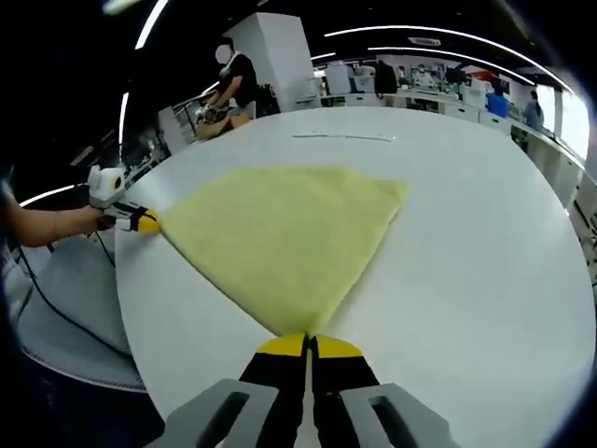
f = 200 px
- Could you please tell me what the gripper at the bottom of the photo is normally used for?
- It is normally used for grasping and holding objects.
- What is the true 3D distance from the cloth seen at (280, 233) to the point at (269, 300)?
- Roughly 73 mm.
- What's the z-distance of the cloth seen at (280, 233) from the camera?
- Roughly 197 mm.
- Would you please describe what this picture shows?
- A wide-angle view shows a yellow-green cloth lying on a white table, with a gripper at the bottom, another held at the left, and a large indoor workspace behind.
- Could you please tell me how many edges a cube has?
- Twelve edges.
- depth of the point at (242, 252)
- Roughly 190 mm.
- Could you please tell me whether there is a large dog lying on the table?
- No, there isn't.
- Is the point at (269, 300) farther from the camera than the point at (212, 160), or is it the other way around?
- The point at (212, 160).
